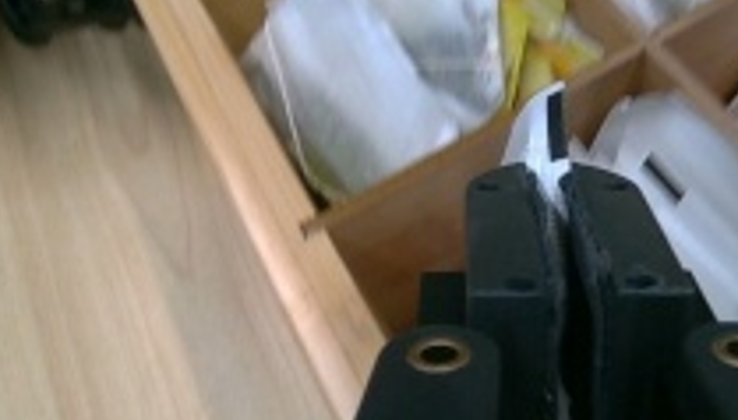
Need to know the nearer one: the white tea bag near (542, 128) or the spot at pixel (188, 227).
white tea bag near (542, 128)

